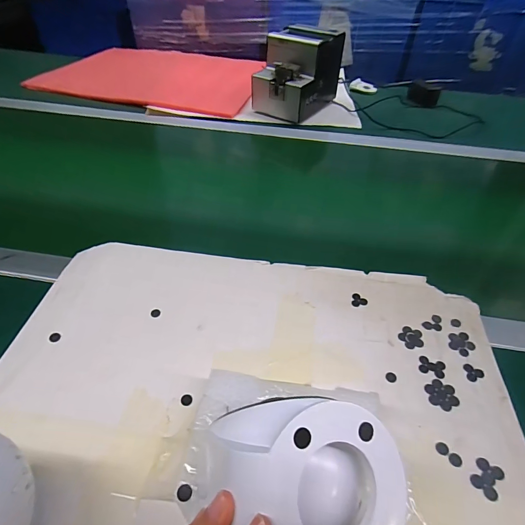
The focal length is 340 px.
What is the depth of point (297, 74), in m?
0.71
